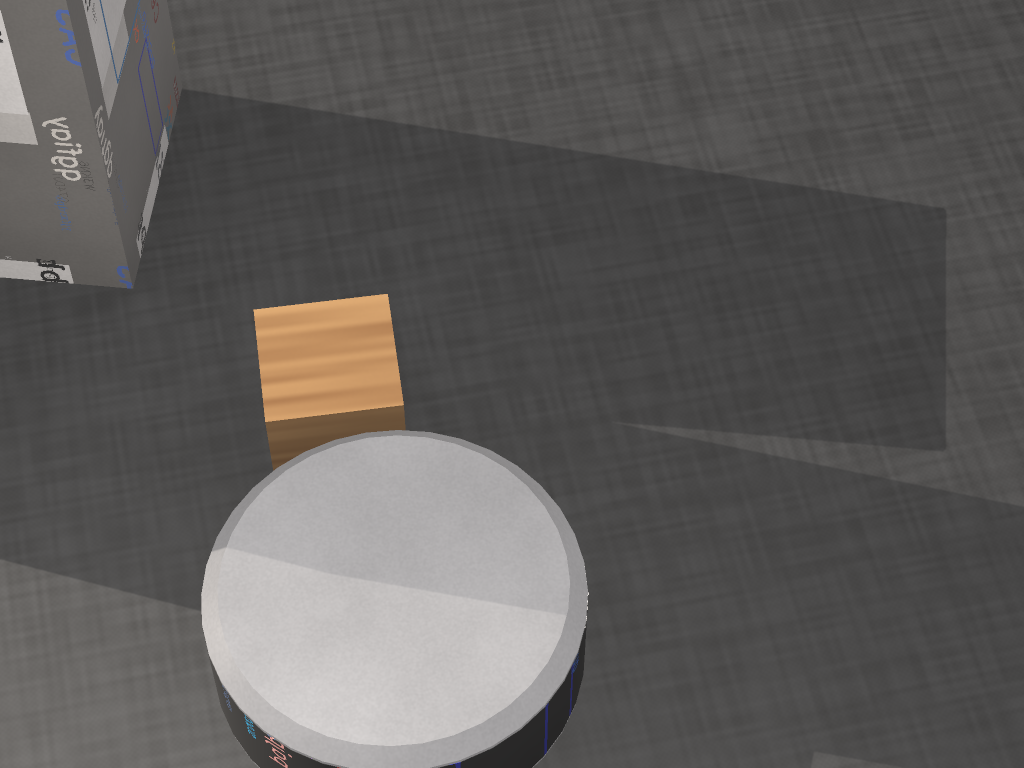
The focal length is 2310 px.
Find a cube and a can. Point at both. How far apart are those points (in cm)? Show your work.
Cube: pixel (327, 373), depth ≈ 53.8 cm
Can: pixel (396, 609), depth ≈ 50.0 cm
Gap in the image plane ≈ 5.4 cm
Depth gap = 53.8 − 50.0 = 3.8 cm
Straight-line distance = √(gap in the image plane² + depth gap²) = √(5.4² + 3.8²) = 6.6 cm
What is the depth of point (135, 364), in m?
0.578
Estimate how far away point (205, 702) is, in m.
0.526
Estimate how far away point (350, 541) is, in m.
0.510
